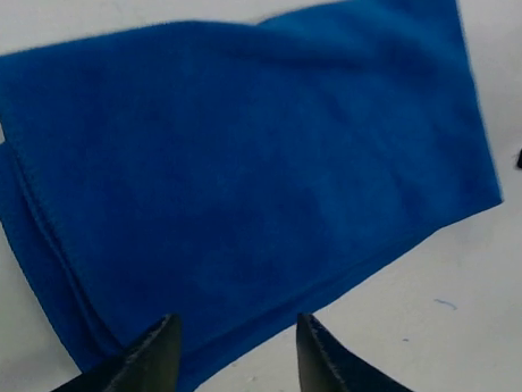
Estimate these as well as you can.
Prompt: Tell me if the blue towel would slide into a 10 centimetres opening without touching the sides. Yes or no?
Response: No

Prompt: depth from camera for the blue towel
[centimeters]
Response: About 22.7 centimetres

